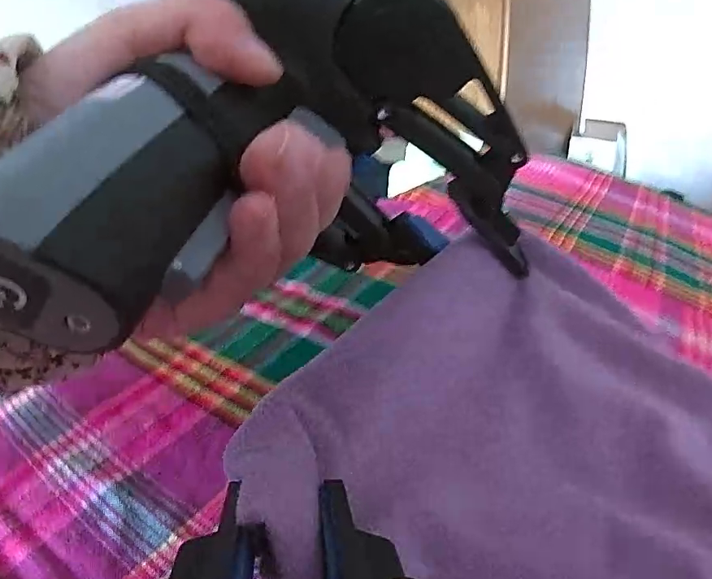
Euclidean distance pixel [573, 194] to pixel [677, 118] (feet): 3.9
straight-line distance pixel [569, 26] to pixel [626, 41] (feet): 0.7
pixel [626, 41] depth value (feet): 4.1
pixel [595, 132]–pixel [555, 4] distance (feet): 1.4
